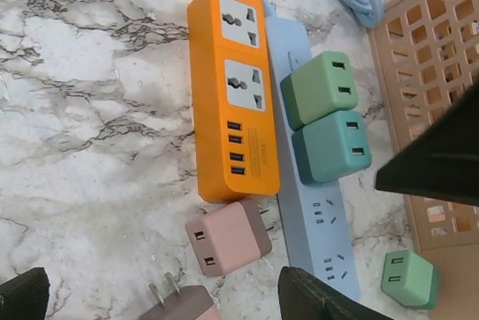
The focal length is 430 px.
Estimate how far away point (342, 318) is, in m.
0.10
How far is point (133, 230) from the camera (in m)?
0.27
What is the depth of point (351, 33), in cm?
43.5
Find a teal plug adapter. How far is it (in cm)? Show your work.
Location: (333, 154)
Edges: (296, 155), (366, 138)
Size in the image = sqrt((366 - 296)^2 + (155 - 138)^2) = 72 px
Actual size ≈ 5.0 cm
Depth = focal length * actual size / size in the image = 430 * 5.0 / 72 = 29.9 cm
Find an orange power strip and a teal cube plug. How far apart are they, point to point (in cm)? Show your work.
Orange power strip: at (234, 104), depth ≈ 29.2 cm
Teal cube plug: at (412, 274), depth ≈ 37.3 cm
Gap across the image ≈ 20.8 cm
Depth gap = 37.3 - 29.2 = 8.1 cm
Total distance = sqrt(gap across the image^2 + depth gap^2) = sqrt(20.8^2 + 8.1^2) = 22.3 cm
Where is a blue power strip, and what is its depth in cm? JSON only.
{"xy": [318, 238], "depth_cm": 31.8}
